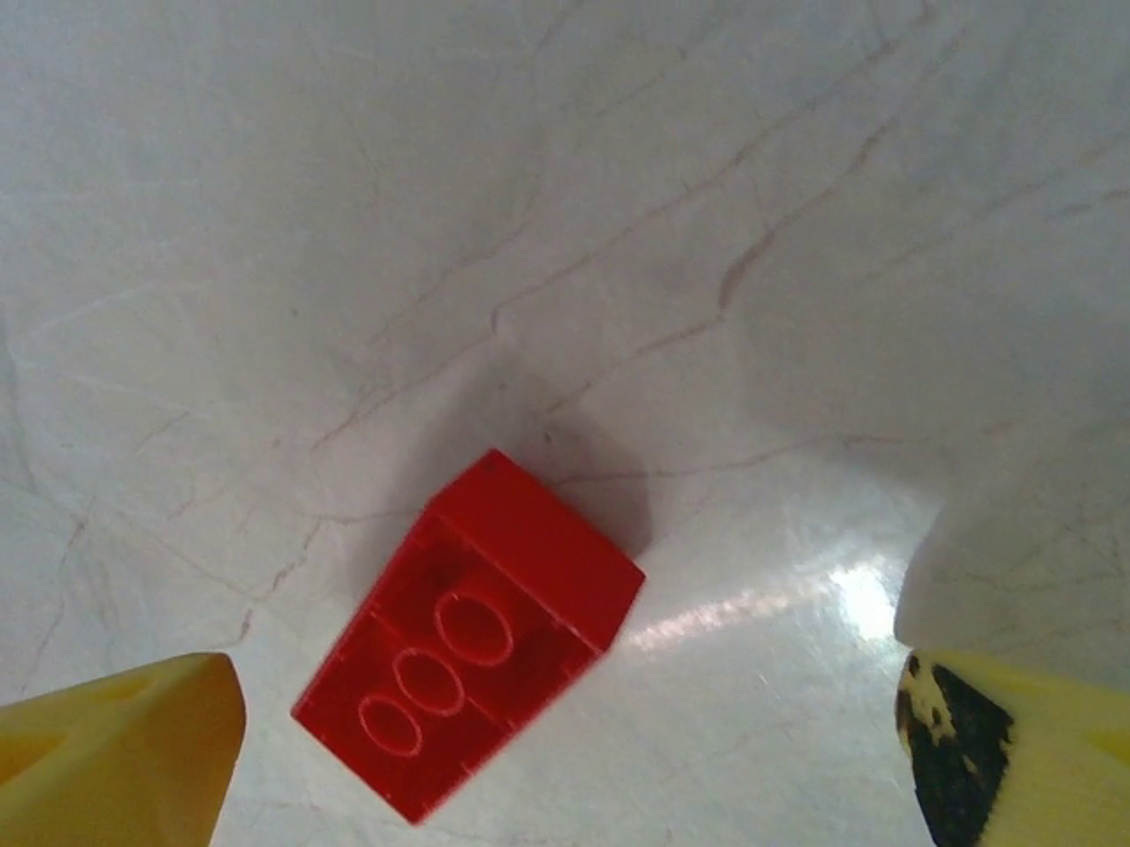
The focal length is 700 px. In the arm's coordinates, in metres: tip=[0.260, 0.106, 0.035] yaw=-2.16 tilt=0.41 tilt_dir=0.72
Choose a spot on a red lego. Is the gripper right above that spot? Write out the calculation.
Red lego: at (468, 636)
Going straight down, the gripper lands at: (579, 667)
Gap right in the picture ≈ -0.018 m
Gap up in the picture ≈ 0.000 m
Picture right, in the arm's axes = (cos(yaw), sin(yaw)) = (cos(-2.16), sin(-2.16)) = (-0.556, -0.831)
Picture up, in the arm's axes = (-sin(yaw), cos(yaw)) = (0.831, -0.556)
Move = gap right × picture right + gap up × picture up = -0.018 × (-0.556, -0.831) + 0.000 × (0.831, -0.556) = (0.010, 0.015) m
New position = tip + move = (0.260, 0.106) + (0.010, 0.015) = (0.270, 0.121) m
Length of the move = √(0.010² + 0.015²) = 0.018 m
Lined up (within 0.02 m)? 0.018 < 0.02, so yes
